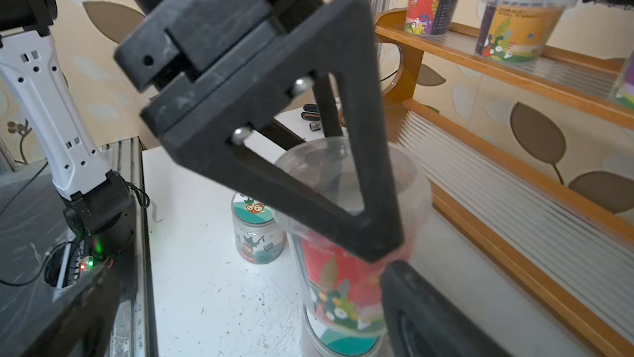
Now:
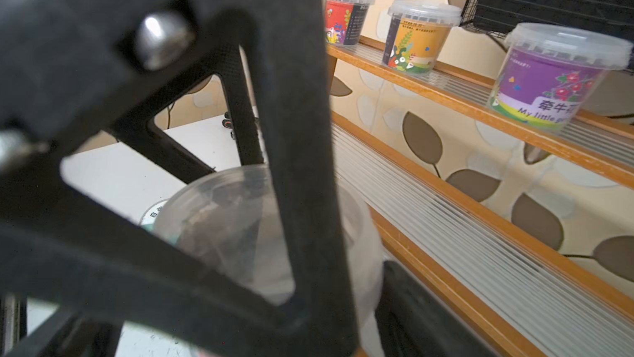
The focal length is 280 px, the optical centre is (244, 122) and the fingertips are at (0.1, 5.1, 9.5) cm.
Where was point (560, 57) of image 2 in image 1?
out of view
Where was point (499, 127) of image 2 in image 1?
[621, 122]
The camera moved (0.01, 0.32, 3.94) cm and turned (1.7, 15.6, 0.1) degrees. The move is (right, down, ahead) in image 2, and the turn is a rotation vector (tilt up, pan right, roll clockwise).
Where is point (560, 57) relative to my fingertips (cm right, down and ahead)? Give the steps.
Same point in image 1: out of view, so can't triangulate
Depth by eye ≈ 20.3 cm
Right of the camera ≈ 22.9 cm
Down from the camera ≈ -4.4 cm
Offset = (right, down, depth) − fingertips = (22.9, -4.4, 20.3) − (0.1, 5.1, 9.5) = (22.8, -9.5, 10.8) cm
If I closed now, would that point be between the fingertips? no
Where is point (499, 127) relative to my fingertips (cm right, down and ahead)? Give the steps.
Same point in image 1: (621, 122)
Lens distortion: small
With the camera's turn undone = (621, 122) rotated by (-1.7, -15.6, -0.1) degrees = (461, 129)
Parallax in x = 461 − 499 = -38 px
Pixels from centre = 461 − 244 = 217 px
Depth = (focal length × move right − pixels from centre × move ahead) ÷ parallax = (280 × 0.01 − 217 × 3.94) ÷ (-38) = (2.8 − 854.98) ÷ (-38) = -852.18 ÷ (-38) = 22.4 cm
Right of the camera = (x − centre x) × depth ÷ focal length = (499 − 244) × 22.4 ÷ 280 = 20.4 cm
Down from the camera = (y − centre y) × depth ÷ focal length = (127 − 122) × 22.4 ÷ 280 = 0.4 cm
Offset = (right, down, depth) − fingertips = (20.4, 0.4, 22.4) − (0.1, 5.1, 9.5) = (20.3, -4.7, 12.9) cm
If I closed now, would that point be between the fingertips? no
